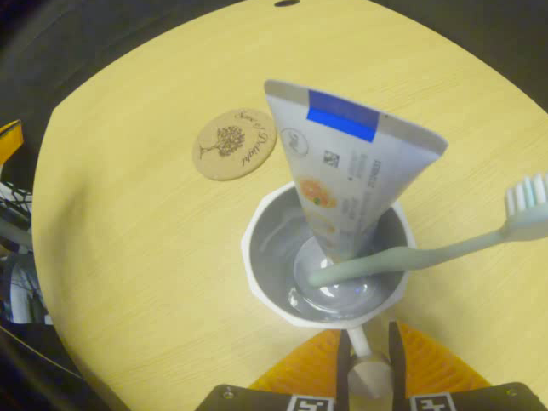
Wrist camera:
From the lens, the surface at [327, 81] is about 27.7 centimetres away.
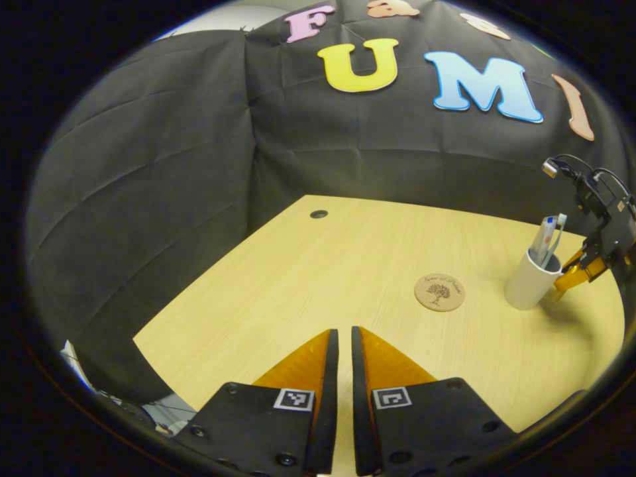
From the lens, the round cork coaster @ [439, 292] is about 31.2 centimetres away.
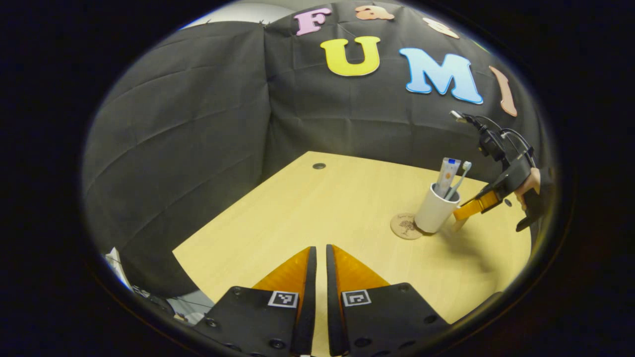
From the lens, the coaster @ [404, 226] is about 32.8 centimetres away.
